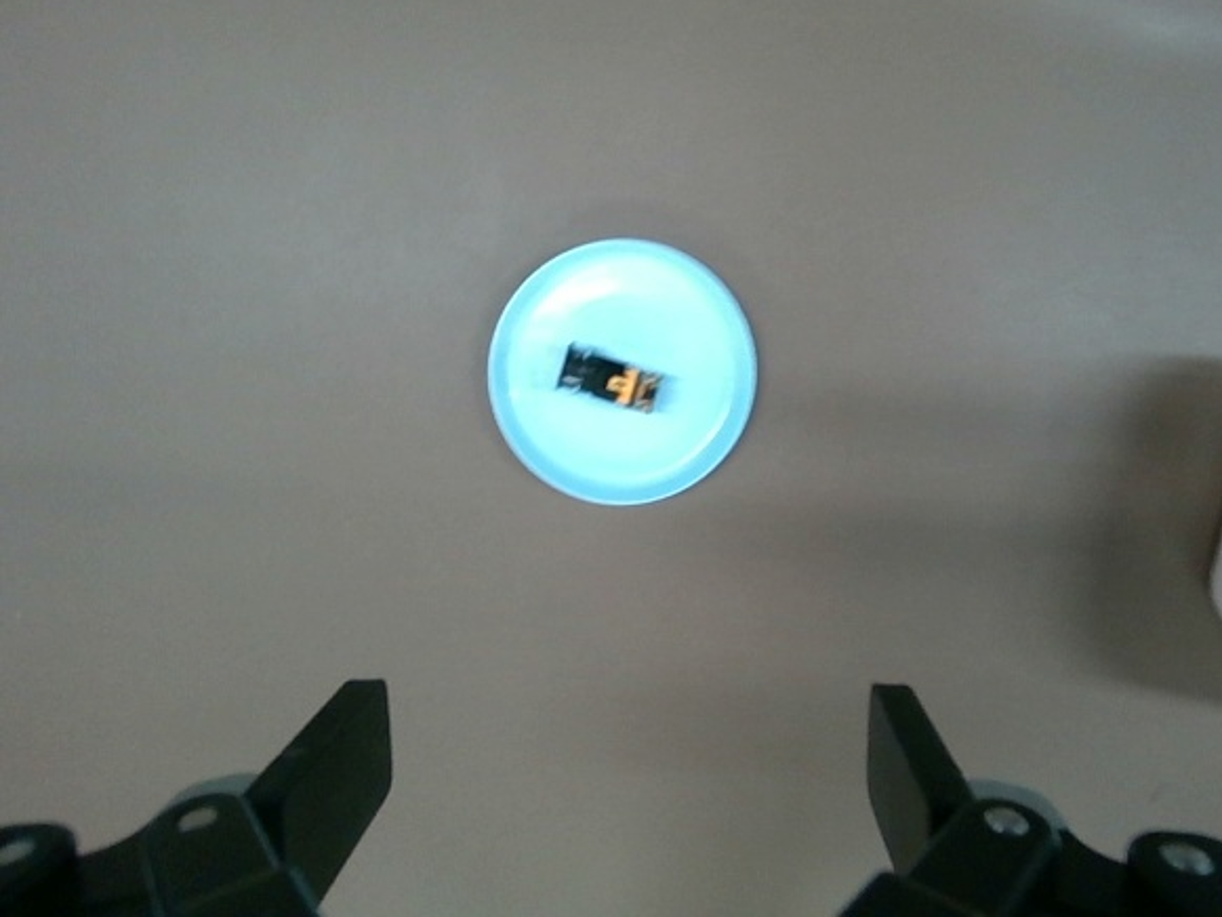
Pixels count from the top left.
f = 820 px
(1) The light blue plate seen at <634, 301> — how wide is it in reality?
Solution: Around 18.8 cm
